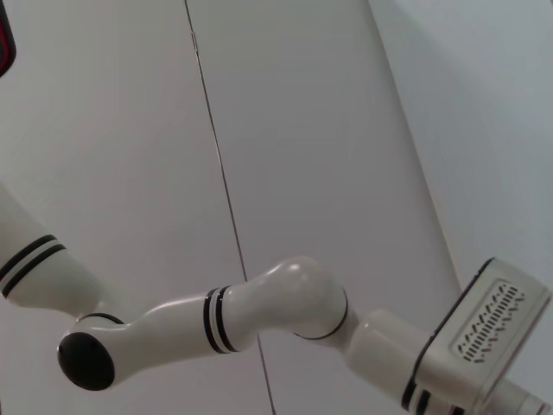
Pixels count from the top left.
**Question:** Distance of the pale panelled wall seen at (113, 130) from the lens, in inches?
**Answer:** 35.8 in

